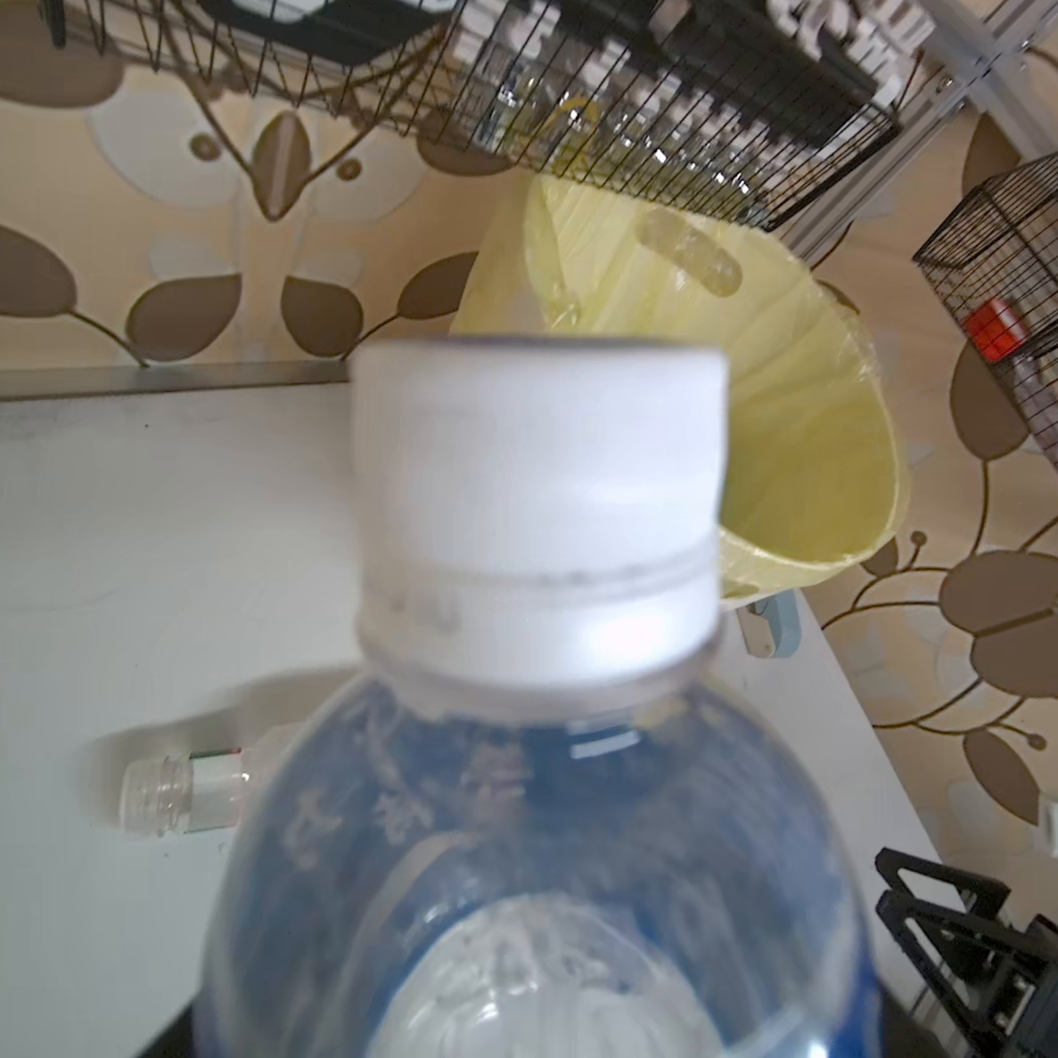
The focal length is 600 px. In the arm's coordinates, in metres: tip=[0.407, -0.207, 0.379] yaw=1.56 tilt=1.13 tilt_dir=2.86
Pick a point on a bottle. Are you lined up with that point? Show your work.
Bottle: at (184, 792)
Where the gripper would land if it went straight down: (245, 933)
Gap right in the picture ≈ -0.053 m
Gap up in the picture ≈ 0.065 m
Picture right, in the arm's axes = (cos(yaw), sin(yaw)) = (cos(1.56), sin(1.56)) = (0.011, 1.000)
Picture up, in the arm's axes = (-sin(yaw), cos(yaw)) = (-1.000, 0.011)
Move = gap right * picture right + gap up * picture up = -0.053 * (0.011, 1.000) + 0.065 * (-1.000, 0.011) = (-0.066, -0.052) m
Goal = tip + move = (0.407, -0.207) + (-0.066, -0.052) = (0.341, -0.259) m
Length of the move = sqrt((-0.066)^2 + (-0.052)^2) = 0.084 m
Lined up (within 0.02 m)? 0.084 >= 0.02, so no
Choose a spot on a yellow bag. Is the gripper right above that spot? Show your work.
Yellow bag: at (593, 265)
Where the gripper would land if it went straight down: (245, 933)
Gap right in the picture ≈ 0.107 m
Gap up in the picture ≈ 0.368 m
Picture right, in the arm's axes = (cos(yaw), sin(yaw)) = (cos(1.56), sin(1.56)) = (0.011, 1.000)
Picture up, in the arm's axes = (-sin(yaw), cos(yaw)) = (-1.000, 0.011)
Move = gap right * picture right + gap up * picture up = 0.107 * (0.011, 1.000) + 0.368 * (-1.000, 0.011) = (-0.367, 0.111) m
Goal = tip + move = (0.407, -0.207) + (-0.367, 0.111) = (0.040, -0.096) m
Length of the move = sqrt((-0.367)^2 + 0.111^2) = 0.383 m
Lined up (within 0.02 m)? 0.383 >= 0.02, so no
